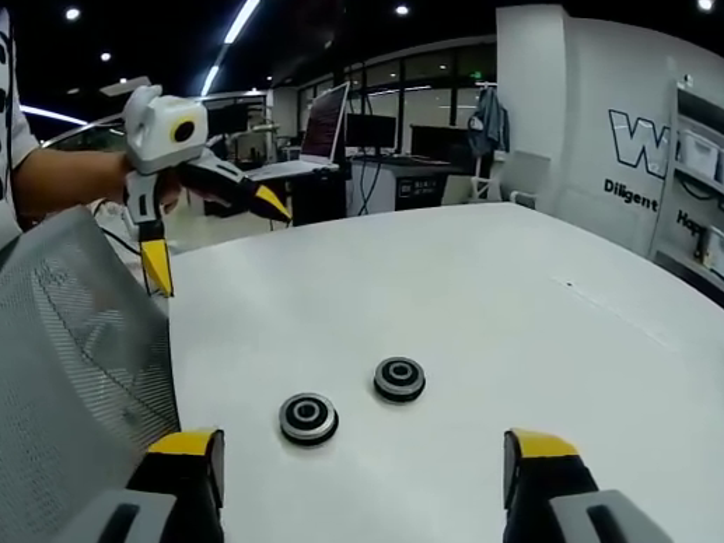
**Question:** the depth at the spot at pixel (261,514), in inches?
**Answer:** Around 5.2 inches

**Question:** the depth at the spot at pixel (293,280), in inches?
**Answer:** Around 16.5 inches

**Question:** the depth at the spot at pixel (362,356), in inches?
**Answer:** Around 11.0 inches

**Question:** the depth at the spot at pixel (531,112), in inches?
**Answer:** Around 72.1 inches

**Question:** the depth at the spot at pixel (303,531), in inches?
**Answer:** Around 4.9 inches

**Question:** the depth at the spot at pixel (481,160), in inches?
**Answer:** Around 88.5 inches

